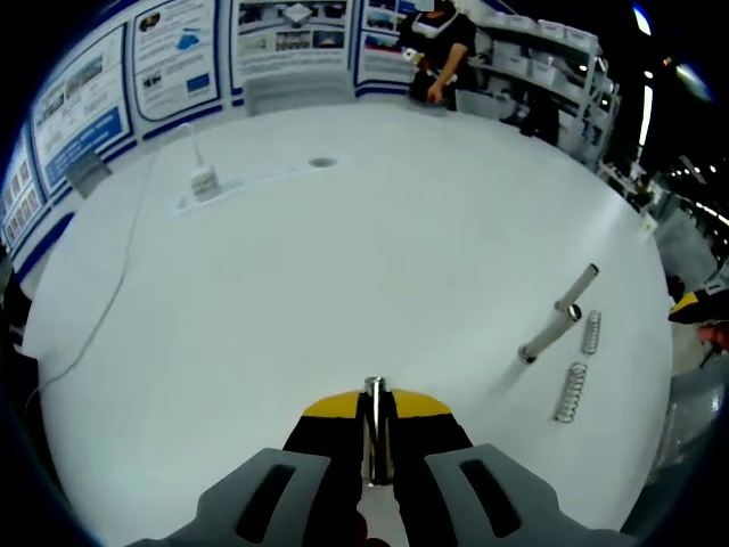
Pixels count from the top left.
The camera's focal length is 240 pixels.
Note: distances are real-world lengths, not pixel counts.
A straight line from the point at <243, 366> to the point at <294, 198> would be 0.189m long.
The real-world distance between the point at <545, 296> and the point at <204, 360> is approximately 0.285m.
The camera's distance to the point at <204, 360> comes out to 0.126m.
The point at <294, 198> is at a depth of 0.251m.
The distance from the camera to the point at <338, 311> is 0.163m.
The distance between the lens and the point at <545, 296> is 0.186m.
